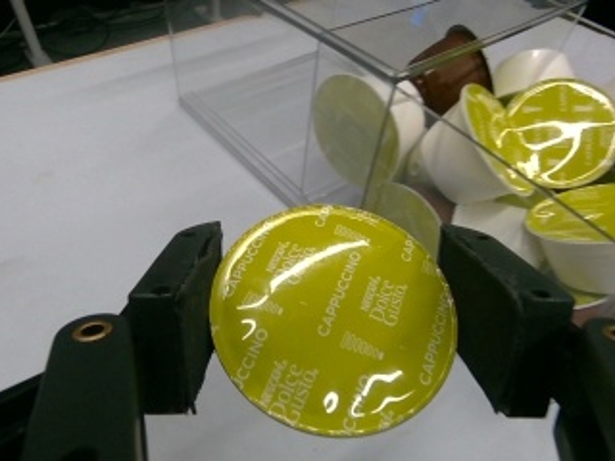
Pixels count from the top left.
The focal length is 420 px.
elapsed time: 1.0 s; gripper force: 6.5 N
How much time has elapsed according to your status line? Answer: 1.0 s
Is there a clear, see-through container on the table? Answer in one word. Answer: Yes
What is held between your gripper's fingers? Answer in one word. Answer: Capsule
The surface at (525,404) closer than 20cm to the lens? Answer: Yep.
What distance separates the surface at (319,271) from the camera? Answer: 9.3cm.
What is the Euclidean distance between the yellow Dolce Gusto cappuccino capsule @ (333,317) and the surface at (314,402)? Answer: 1.7cm.
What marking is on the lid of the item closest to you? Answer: It has pale repeated lettering, including the words Cappuccino and Nescafé Dolce Gusto.
